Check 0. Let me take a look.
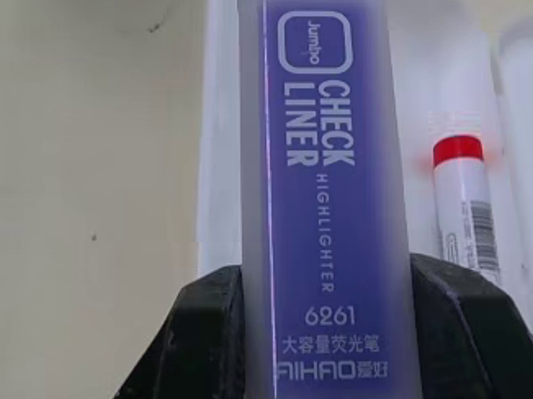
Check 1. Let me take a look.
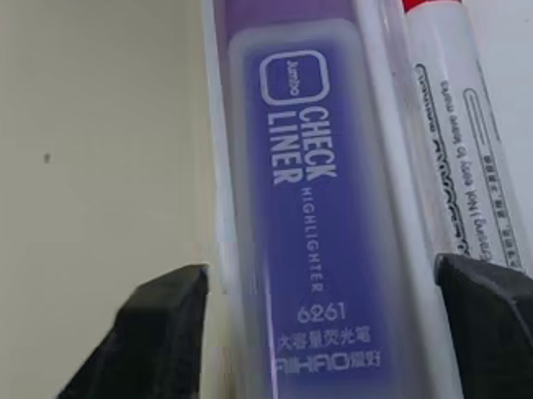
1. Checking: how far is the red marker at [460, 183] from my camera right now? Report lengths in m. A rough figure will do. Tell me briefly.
Looks like 0.12 m.
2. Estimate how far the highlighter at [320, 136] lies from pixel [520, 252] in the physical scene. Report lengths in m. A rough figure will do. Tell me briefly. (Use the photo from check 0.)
roughly 0.10 m
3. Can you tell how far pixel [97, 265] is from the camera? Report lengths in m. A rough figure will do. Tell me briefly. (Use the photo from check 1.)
About 0.13 m from the camera.
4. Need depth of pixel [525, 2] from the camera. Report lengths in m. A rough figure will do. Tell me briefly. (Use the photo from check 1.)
Roughly 0.14 m from the viewpoint.
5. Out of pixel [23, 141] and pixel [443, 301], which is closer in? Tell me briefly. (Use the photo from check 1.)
Pixel [443, 301], it seems.
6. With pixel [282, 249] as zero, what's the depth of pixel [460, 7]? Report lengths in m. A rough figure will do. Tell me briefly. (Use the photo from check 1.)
Roughly 0.03 m farther from the camera.
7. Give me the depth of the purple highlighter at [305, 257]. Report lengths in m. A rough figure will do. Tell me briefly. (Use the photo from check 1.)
Estimated at 0.10 m.
